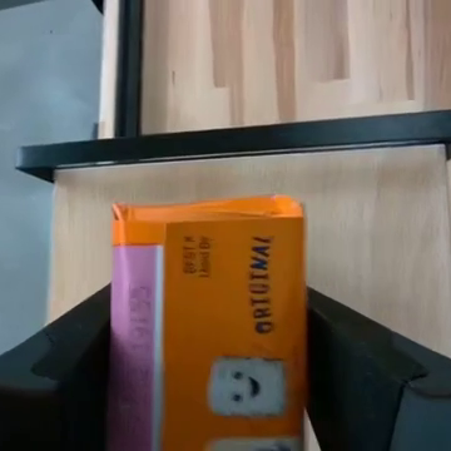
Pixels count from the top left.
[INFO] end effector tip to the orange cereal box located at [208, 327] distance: 3 centimetres
